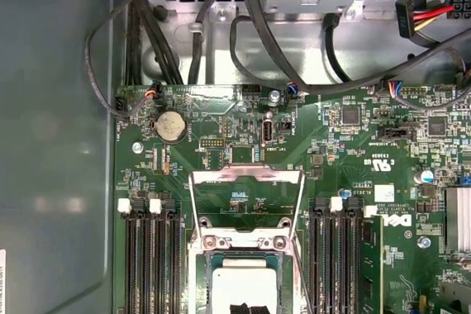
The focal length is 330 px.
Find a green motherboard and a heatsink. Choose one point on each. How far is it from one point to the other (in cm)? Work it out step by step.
Green motherboard: at (387, 185), depth ≈ 22.0 cm
Heatsink: at (468, 204), depth ≈ 20.8 cm
Difference in the image plane ≈ 4.9 cm
Depth difference = 22.0 - 20.8 = 1.2 cm
Straight-line distance = √(difference in the image plane² + depth difference²) = √(4.9² + 1.2²) = 5.0 cm
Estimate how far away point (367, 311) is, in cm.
20.3
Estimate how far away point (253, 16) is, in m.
0.159
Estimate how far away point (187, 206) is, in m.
0.225
